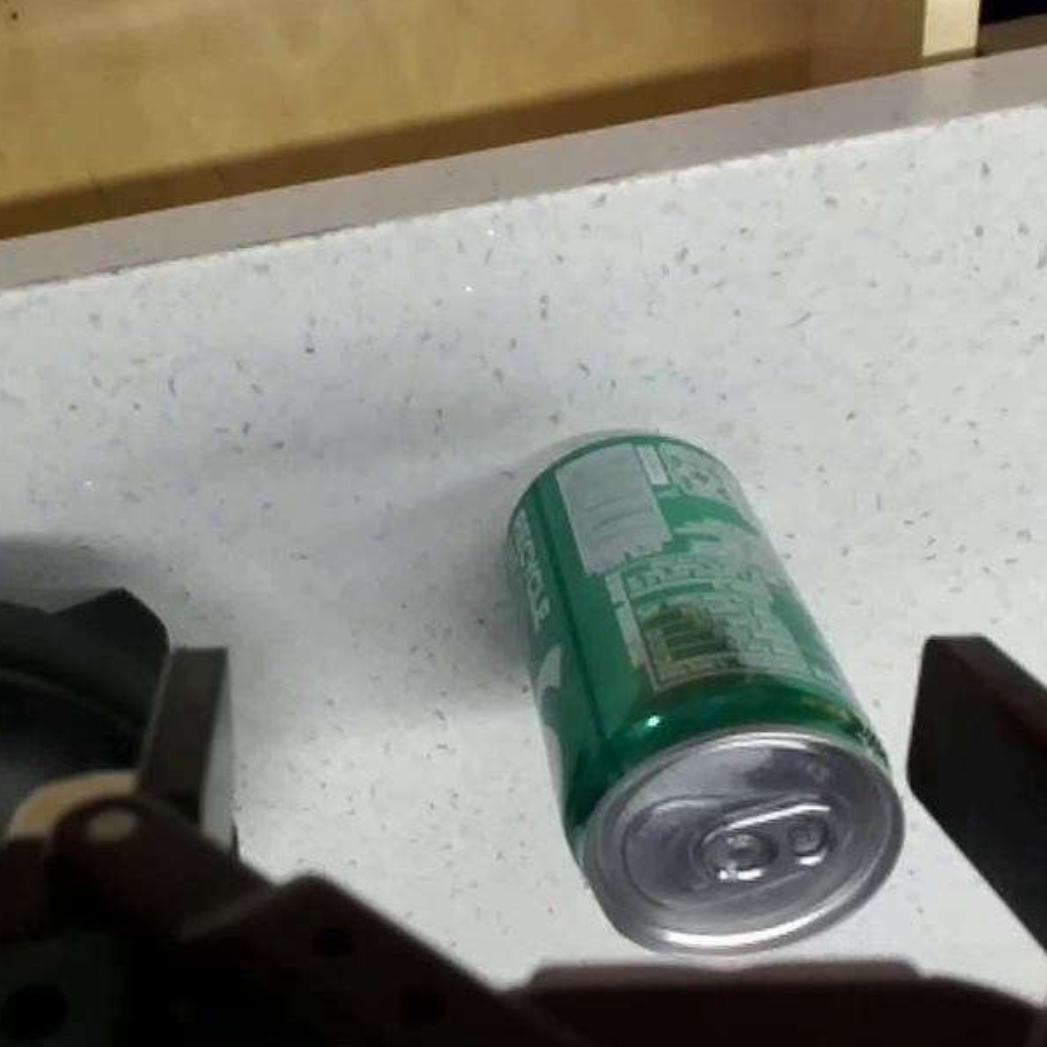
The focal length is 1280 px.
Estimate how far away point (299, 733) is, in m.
0.341
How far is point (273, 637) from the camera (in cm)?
32.3
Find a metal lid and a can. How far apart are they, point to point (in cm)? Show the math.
Metal lid: pixel (747, 829), depth ≈ 21.3 cm
Can: pixel (715, 750), depth ≈ 20.5 cm
Gap in the image plane ≈ 1.6 cm
Depth gap = 21.3 - 20.5 = 0.8 cm
Straight-line distance = sqrt(gap in the image plane^2 + depth gap^2) = sqrt(1.6^2 + 0.8^2) = 1.8 cm
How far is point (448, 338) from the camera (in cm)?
27.7
